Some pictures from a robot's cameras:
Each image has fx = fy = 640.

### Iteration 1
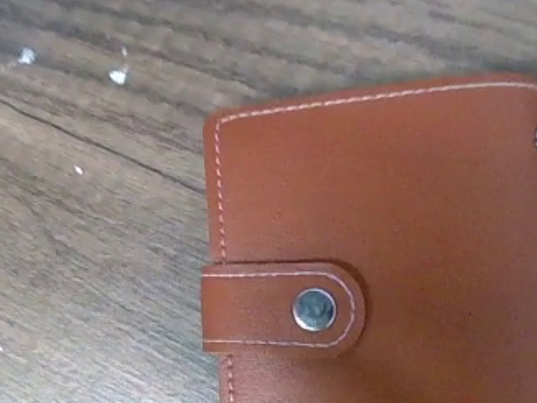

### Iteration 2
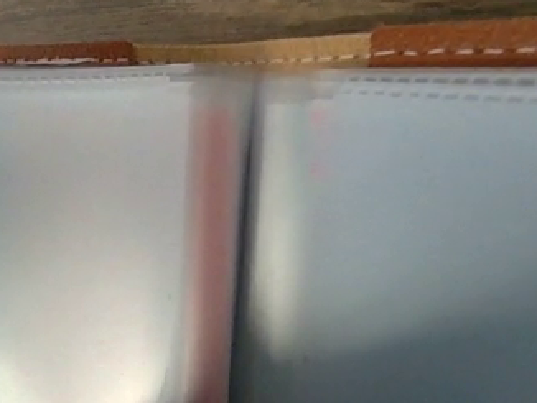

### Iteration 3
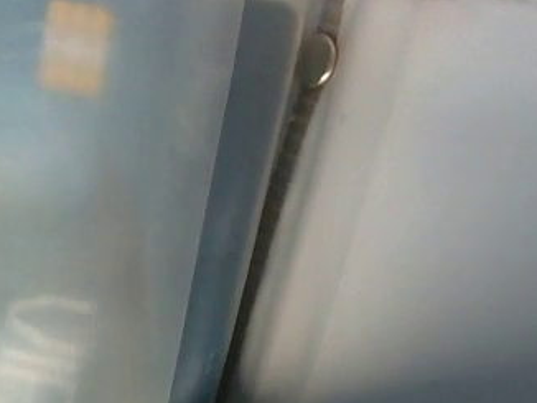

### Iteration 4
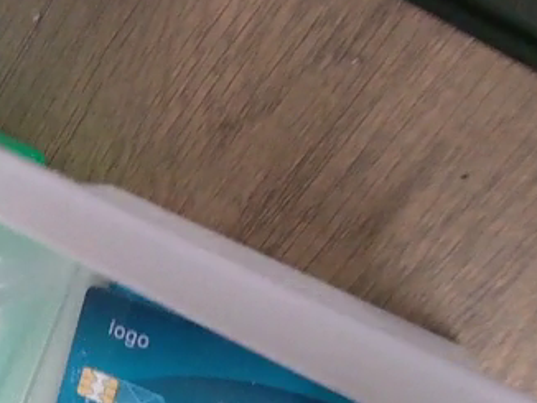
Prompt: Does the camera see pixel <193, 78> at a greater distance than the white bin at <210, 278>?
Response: yes

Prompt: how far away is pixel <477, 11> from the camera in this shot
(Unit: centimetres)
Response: 17.7 cm

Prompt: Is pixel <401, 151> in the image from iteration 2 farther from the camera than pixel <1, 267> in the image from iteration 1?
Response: no

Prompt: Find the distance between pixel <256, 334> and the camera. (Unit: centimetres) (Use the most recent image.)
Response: 8.8 cm

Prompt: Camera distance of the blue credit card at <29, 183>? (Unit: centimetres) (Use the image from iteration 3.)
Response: 8.2 cm

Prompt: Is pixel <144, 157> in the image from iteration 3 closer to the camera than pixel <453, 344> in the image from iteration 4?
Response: yes

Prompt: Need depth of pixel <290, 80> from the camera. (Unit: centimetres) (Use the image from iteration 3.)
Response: 8.4 cm

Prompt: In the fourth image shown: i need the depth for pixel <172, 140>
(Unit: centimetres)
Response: 17.2 cm

